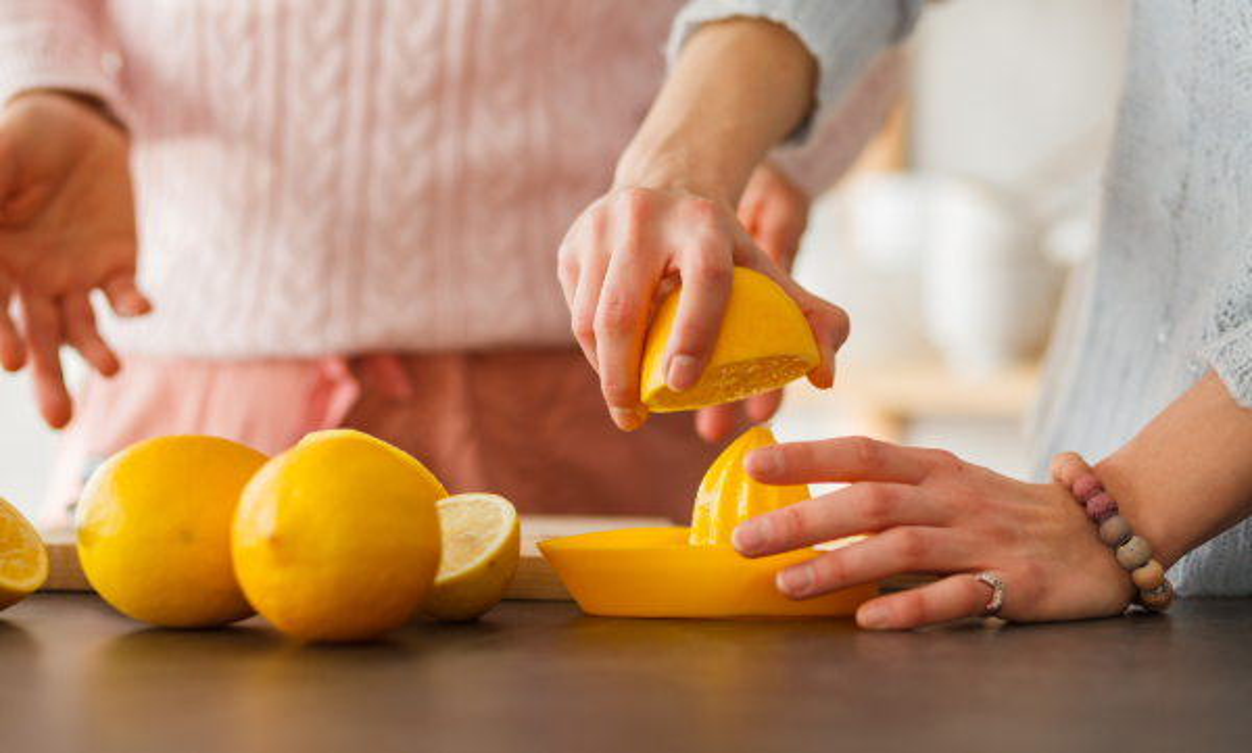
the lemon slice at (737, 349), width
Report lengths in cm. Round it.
Side to side, the width of the lemon slice at (737, 349) is about 7 cm.

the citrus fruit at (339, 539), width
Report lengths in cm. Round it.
Side to side, the width of the citrus fruit at (339, 539) is about 7 cm.

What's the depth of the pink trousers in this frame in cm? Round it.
The z-distance from the camera to the pink trousers is 93 cm.

